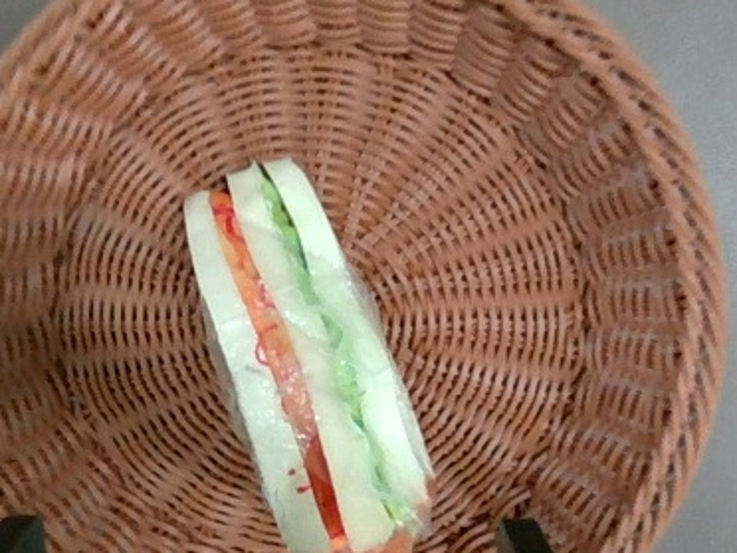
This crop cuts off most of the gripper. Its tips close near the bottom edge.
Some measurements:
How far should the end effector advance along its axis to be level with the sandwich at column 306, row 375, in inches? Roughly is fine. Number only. 3
